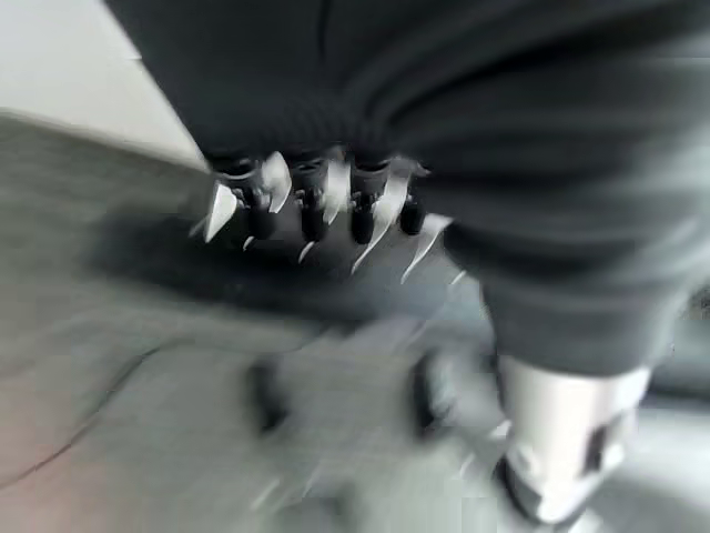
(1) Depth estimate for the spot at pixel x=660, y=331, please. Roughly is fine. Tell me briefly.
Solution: From the lens, the spot at pixel x=660, y=331 is about 8 cm away.
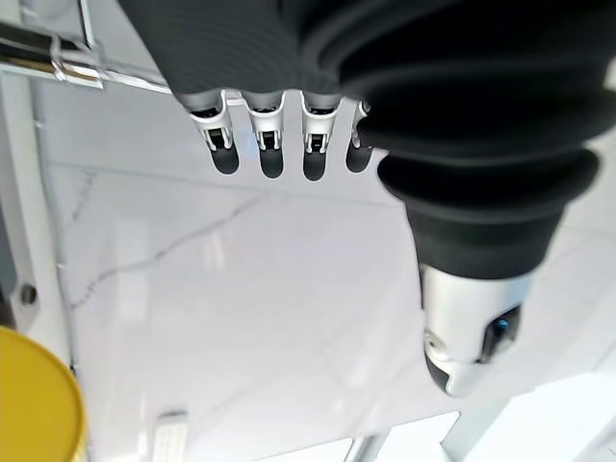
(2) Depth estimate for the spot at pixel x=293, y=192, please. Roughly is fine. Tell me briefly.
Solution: From the lens, the spot at pixel x=293, y=192 is about 56 cm away.
